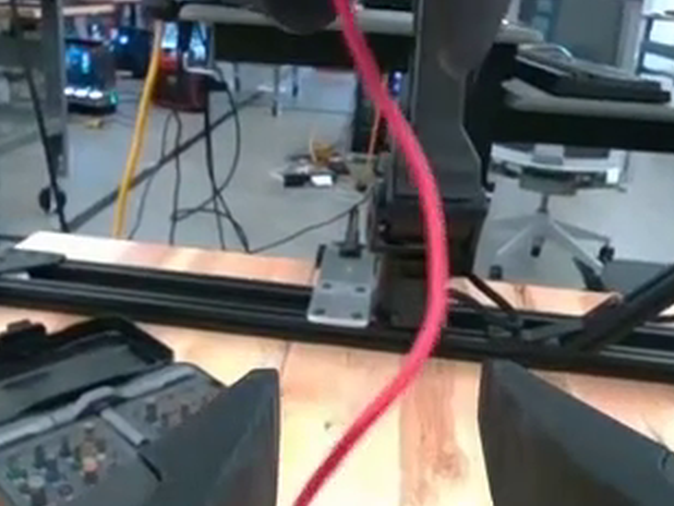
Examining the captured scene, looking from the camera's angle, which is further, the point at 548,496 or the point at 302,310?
the point at 302,310

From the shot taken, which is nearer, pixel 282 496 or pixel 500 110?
pixel 282 496

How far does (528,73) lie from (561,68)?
4.4cm

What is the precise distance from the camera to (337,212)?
10.874 feet

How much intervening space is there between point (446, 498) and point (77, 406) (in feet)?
0.77

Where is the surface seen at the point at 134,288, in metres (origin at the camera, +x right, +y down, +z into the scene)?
(-0.182, 0.032, 0.629)

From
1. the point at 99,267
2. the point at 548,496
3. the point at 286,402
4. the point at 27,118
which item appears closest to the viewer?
the point at 548,496

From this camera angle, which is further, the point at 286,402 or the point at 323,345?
the point at 323,345

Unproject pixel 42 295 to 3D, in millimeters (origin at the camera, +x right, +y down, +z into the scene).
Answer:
(-252, 37, 598)

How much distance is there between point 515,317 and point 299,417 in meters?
0.22

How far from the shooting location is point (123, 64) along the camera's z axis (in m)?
5.05

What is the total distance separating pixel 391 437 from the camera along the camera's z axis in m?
0.48

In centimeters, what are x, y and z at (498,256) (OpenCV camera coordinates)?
(65.3, 1.5, 288.4)

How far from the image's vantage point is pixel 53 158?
306.9 centimetres

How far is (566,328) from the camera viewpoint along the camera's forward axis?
1.913 ft

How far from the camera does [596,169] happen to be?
2.67 m

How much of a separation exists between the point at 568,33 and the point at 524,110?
1933 mm

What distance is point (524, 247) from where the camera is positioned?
2.96 metres

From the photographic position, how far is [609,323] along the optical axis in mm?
572

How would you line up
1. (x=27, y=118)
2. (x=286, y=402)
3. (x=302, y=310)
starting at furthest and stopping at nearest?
(x=27, y=118) → (x=302, y=310) → (x=286, y=402)

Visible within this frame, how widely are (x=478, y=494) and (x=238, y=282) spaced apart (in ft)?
1.02

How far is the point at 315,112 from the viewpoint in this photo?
515.6cm

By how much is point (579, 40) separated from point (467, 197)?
7.794 ft
